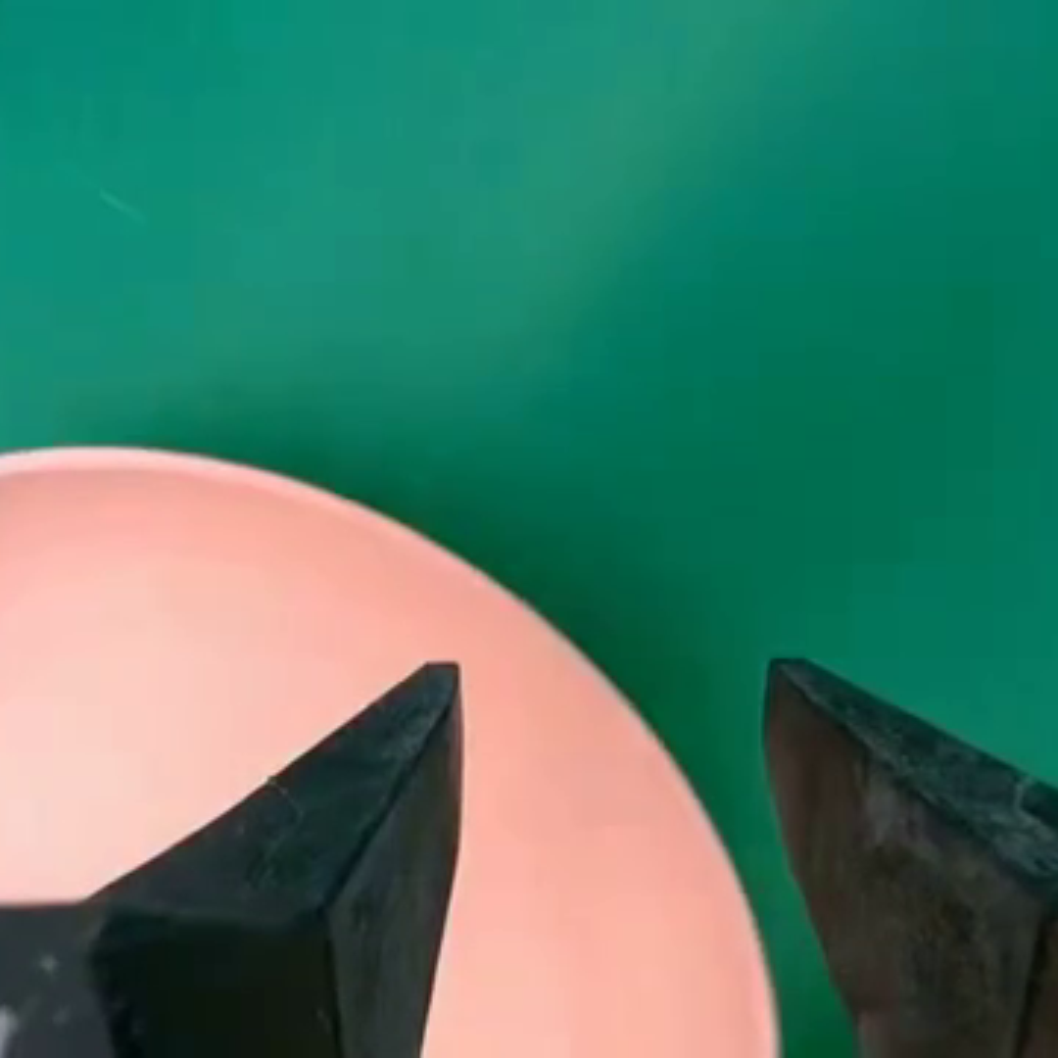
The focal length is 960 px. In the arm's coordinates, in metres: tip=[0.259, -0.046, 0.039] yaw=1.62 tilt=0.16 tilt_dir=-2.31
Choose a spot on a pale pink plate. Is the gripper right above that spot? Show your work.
Pale pink plate: pixel (36, 659)
Spot straight below the gripper: (627, 575)
Offset right in the picture ≈ -0.109 m
Offset up in the picture ≈ -0.019 m
Picture right, in the arm's axes = (cos(yaw), sin(yaw)) = (cos(1.62), sin(1.62)) = (-0.049, 0.999)
Picture up, in the arm's axes = (-sin(yaw), cos(yaw)) = (-0.999, -0.049)
Move = offset right × picture right + offset up × picture up = -0.109 × (-0.049, 0.999) + (-0.019) × (-0.999, -0.049) = (0.024, -0.108) m
New position = tip + move = (0.259, -0.046) + (0.024, -0.108) = (0.283, -0.154) m
Distance to move = √(0.024² + (-0.108)²) = 0.111 m
Lined up (within 0.02 m)? 0.111 ≥ 0.02, so no
